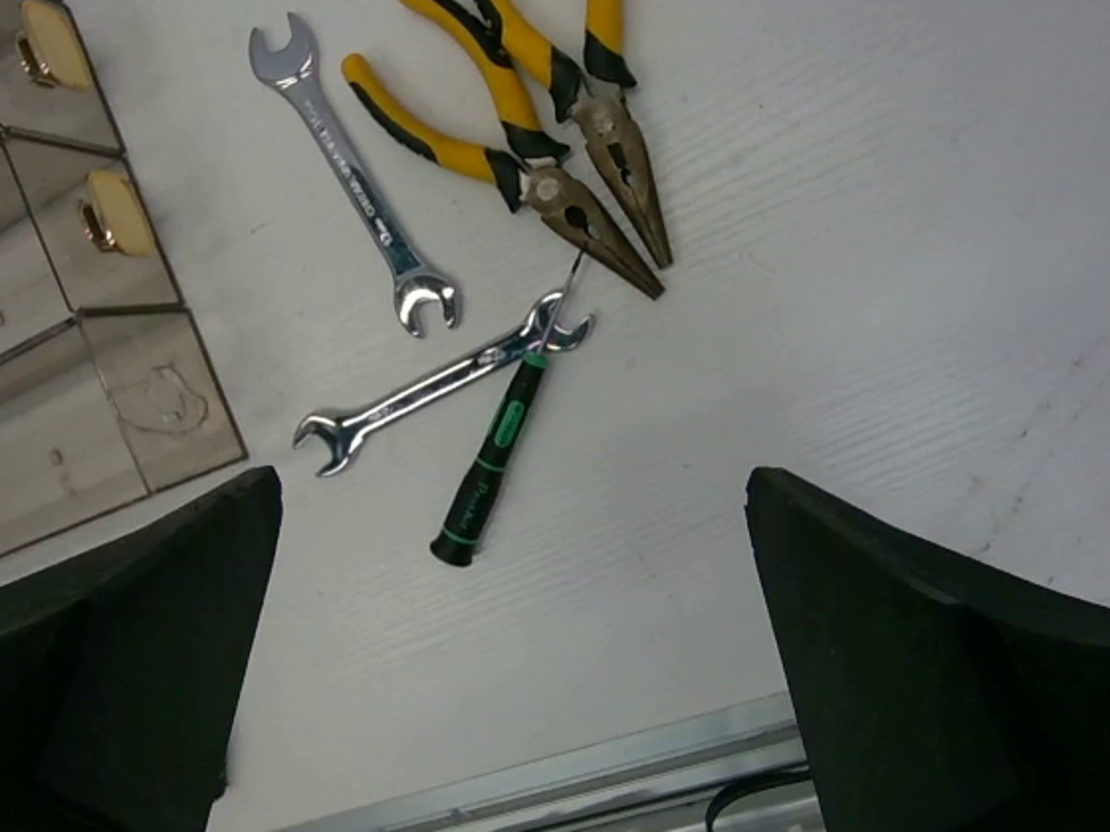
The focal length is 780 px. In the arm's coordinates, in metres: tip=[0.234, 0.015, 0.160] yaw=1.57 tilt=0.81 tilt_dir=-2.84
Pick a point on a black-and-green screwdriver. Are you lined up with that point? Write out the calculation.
Black-and-green screwdriver: pixel (466, 520)
Where the gripper would land, going straight down: (640, 395)
Gap right in the image ≈ -0.070 m
Gap up in the image ≈ -0.052 m
Image right, in the arm's axes = (cos(yaw), sin(yaw)) = (cos(1.57), sin(1.57)) = (0.001, 1.000)
Image up, in the arm's axes = (-sin(yaw), cos(yaw)) = (-1.000, 0.001)
Move = gap right * image right + gap up * image up = -0.070 * (0.001, 1.000) + (-0.052) * (-1.000, 0.001) = (0.052, -0.070) m
Goal = tip + move = (0.234, 0.015) + (0.052, -0.070) = (0.286, -0.055) m
Length of the move = sqrt(0.052^2 + (-0.070)^2) = 0.087 m
Lined up (within 0.02 m)? 0.087 >= 0.02, so no
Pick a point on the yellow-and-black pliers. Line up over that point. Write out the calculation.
Yellow-and-black pliers: pixel (530, 177)
Where the gripper would land, going straight down: (640, 395)
Gap right in the image ≈ -0.041 m
Gap up in the image ≈ 0.086 m
Image right, in the arm's axes = (cos(yaw), sin(yaw)) = (cos(1.57), sin(1.57)) = (0.001, 1.000)
Image up, in the arm's axes = (-sin(yaw), cos(yaw)) = (-1.000, 0.001)
Move = gap right * image right + gap up * image up = -0.041 * (0.001, 1.000) + 0.086 * (-1.000, 0.001) = (-0.086, -0.041) m
Goal = tip + move = (0.234, 0.015) + (-0.086, -0.041) = (0.148, -0.026) m
Length of the move = sqrt((-0.086)^2 + (-0.041)^2) = 0.095 m
Lined up before moving (within 0.02 m)? 0.095 >= 0.02, so no
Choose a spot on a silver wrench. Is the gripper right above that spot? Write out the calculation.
Silver wrench: pixel (286, 70)
Where the gripper would land, going straight down: (640, 395)
Gap right in the image ≈ -0.153 m
Gap up in the image ≈ 0.140 m
Image right, in the arm's axes = (cos(yaw), sin(yaw)) = (cos(1.57), sin(1.57)) = (0.001, 1.000)
Image up, in the arm's axes = (-sin(yaw), cos(yaw)) = (-1.000, 0.001)
Move = gap right * image right + gap up * image up = -0.153 * (0.001, 1.000) + 0.140 * (-1.000, 0.001) = (-0.140, -0.153) m
Goal = tip + move = (0.234, 0.015) + (-0.140, -0.153) = (0.094, -0.138) m
Length of the move = sqrt((-0.140)^2 + (-0.153)^2) = 0.207 m
Lined up (within 0.02 m)? 0.207 >= 0.02, so no
